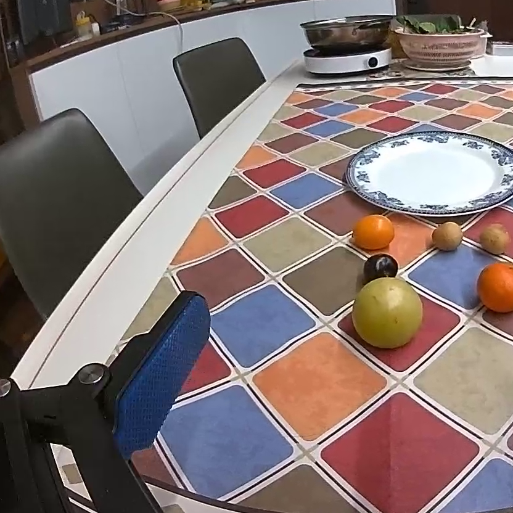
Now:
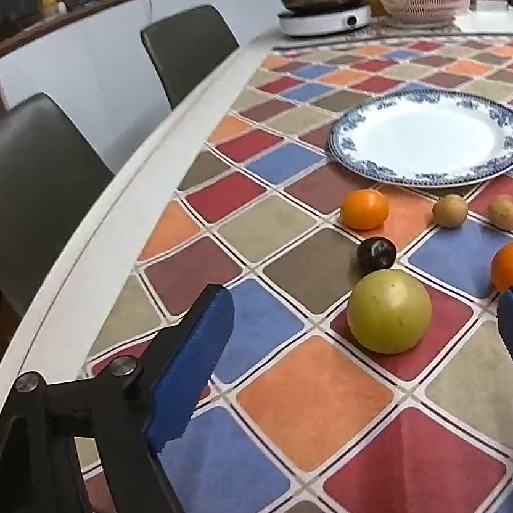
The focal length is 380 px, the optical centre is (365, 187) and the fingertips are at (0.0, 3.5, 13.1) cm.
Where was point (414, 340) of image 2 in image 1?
[407, 337]
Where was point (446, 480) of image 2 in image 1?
[426, 455]
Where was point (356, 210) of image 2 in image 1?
[366, 232]
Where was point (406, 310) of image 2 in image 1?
[401, 311]
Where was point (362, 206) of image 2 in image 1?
[371, 229]
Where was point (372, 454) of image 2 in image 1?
[365, 429]
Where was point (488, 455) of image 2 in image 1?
[464, 437]
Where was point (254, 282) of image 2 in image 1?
[274, 287]
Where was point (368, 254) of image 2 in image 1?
[373, 268]
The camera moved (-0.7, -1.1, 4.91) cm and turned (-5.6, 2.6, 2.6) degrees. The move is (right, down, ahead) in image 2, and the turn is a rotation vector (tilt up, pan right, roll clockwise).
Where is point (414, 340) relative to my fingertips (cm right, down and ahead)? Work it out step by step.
Same point in image 1: (407, 337)
Lens distortion: noticeable, but triangulation still works here
Corrected for the turn = (407, 337) rotated by (5.6, -2.6, -2.6) degrees = (394, 293)
Disparity in y = 293 - 340 = -47 px
Pixels from centre = 293 - 187 = 106 px
Depth = (focal length × move down - pixels from centre × move ahead) / disparity = (380 × (-1.1) - 106 × 4.91) / (-47) = (-418 - 520.46) / (-47) = -938.46 / (-47) = 20.0 cm
Right of the camera ≈ 2.8 cm
Down from the camera ≈ 8.6 cm
From the fingertips = (right, down, depth) - fingertips = (2.8, 8.6, 20.0) - (0.0, 3.5, 13.1) = (2.8, 5.1, 6.9) cm
Between the fingers? no
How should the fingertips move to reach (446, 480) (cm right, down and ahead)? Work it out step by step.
Same point in image 1: (426, 455)
Lens distortion: too large to triangulate
Estimated depth ≈ 14.3 cm
Right of the camera ≈ 4.0 cm
Down from the camera ≈ 14.4 cm
From the fingertips = (right, down, depth) - fingertips = (4.0, 14.4, 14.3) - (0.0, 3.5, 13.1) = (4.0, 10.9, 1.2) cm
Between the fingers? no
